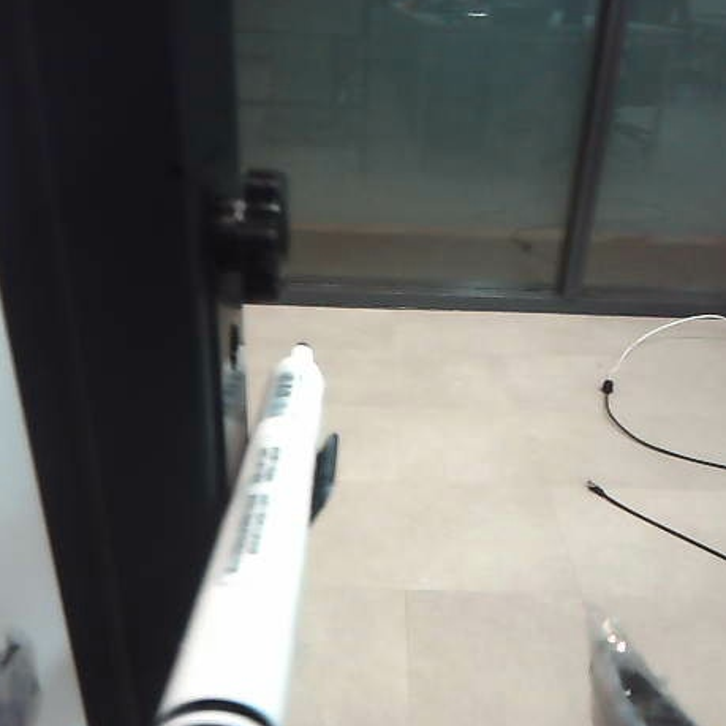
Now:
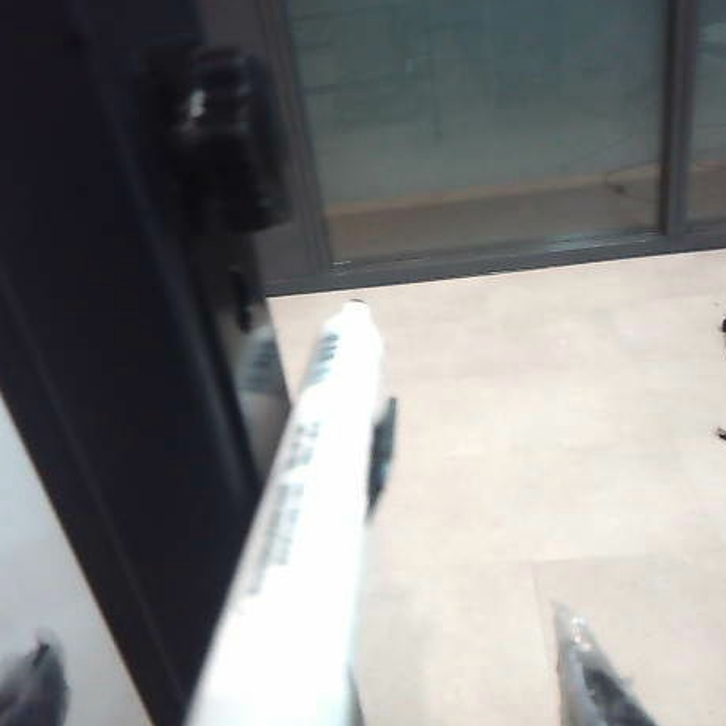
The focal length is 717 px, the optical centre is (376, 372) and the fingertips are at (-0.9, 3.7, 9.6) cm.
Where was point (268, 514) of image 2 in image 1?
[240, 515]
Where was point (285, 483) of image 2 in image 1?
[253, 493]
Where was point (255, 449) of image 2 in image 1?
[228, 464]
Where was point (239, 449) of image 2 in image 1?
[218, 463]
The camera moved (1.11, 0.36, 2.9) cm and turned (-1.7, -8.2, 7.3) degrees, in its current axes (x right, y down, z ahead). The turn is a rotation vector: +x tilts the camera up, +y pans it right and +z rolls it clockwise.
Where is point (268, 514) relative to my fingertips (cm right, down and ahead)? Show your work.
In image 1: (240, 515)
Lens distortion: small
Corrected for the turn = (240, 515) rotated by (1.7, 8.2, -7.3) degrees = (362, 500)
Shift in x = 362 − 268 = 94 px
Pixels from centre = 362 − 376 = -14 px
Depth = (focal length × move right − pixels from centre × move ahead) ÷ shift = (717 × 1.11 − (-14) × 2.9) ÷ 94 = (795.87 − (-40.6)) ÷ 94 = 836.47 ÷ 94 = 8.9 cm
Right of the camera = (x − centre x) × depth ÷ focal length = (268 − 376) × 8.9 ÷ 717 = -1.3 cm
Down from the camera = (y − centre y) × depth ÷ focal length = (514 − 372) × 8.9 ÷ 717 = 1.8 cm
From the fingertips = (right, down, depth) − fingertips = (-1.3, 1.8, 8.9) − (-0.9, 3.7, 9.6) = (-0.4, -1.9, -0.7) cm
Between the fingers? no
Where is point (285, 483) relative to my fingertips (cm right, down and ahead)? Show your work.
In image 1: (253, 493)
Lens distortion: small
Corrected for the turn = (253, 493) rotated by (1.7, 8.2, -7.3) degrees = (372, 478)
Shift in x = 372 − 285 = 87 px
Pixels from centre = 372 − 376 = -4 px
Depth = (focal length × move right − pixels from centre × move ahead) ÷ shift = (717 × 1.11 − (-4) × 2.9) ÷ 87 = (795.87 − (-11.6)) ÷ 87 = 807.47 ÷ 87 = 9.3 cm
Right of the camera = (x − centre x) × depth ÷ focal length = (285 − 376) × 9.3 ÷ 717 = -1.2 cm
Down from the camera = (y − centre y) × depth ÷ focal length = (483 − 372) × 9.3 ÷ 717 = 1.4 cm
From the fingertips = (right, down, depth) − fingertips = (-1.2, 1.4, 9.3) − (-0.9, 3.7, 9.6) = (-0.3, -2.3, -0.3) cm
Between the fingers? no
